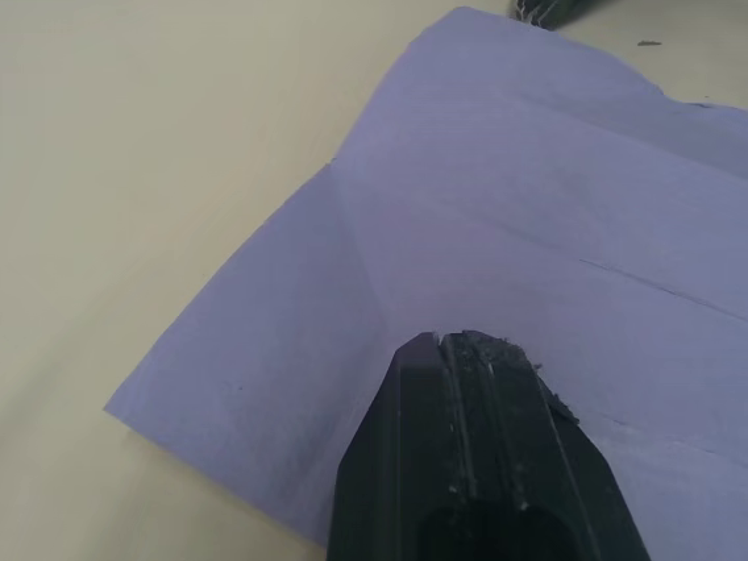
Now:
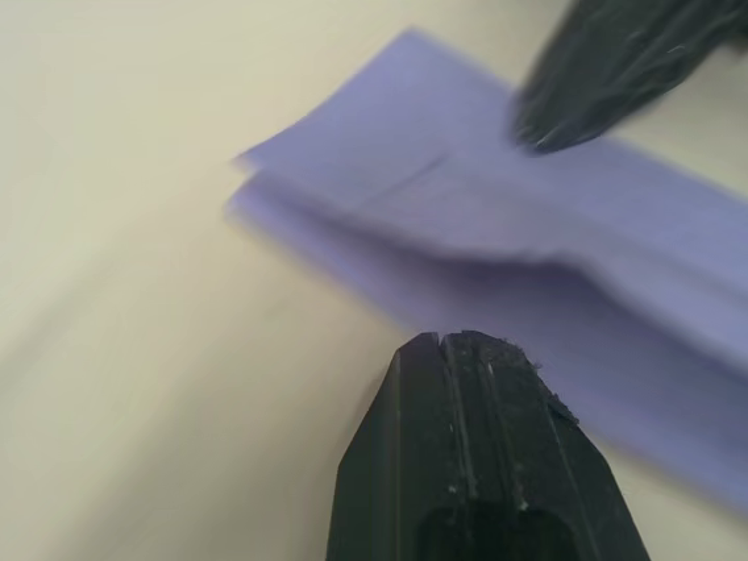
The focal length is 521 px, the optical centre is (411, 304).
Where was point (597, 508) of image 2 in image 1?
on the gripper
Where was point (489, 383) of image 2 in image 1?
on the gripper
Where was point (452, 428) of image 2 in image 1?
on the gripper
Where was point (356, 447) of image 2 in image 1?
on the gripper
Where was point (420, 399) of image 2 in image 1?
on the gripper
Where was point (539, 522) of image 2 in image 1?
on the gripper
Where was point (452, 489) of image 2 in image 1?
on the gripper
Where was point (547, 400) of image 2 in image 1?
on the gripper
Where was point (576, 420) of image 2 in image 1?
on the gripper
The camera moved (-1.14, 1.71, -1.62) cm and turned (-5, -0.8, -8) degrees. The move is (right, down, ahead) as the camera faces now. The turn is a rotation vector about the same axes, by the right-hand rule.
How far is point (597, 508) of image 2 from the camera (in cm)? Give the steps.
Match in image 1: it moves with the camera, so can't triangulate
Estimated depth ≈ 5.8 cm
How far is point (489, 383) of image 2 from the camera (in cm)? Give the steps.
Match in image 1: it moves with the camera, so can't triangulate
Estimated depth ≈ 7.0 cm
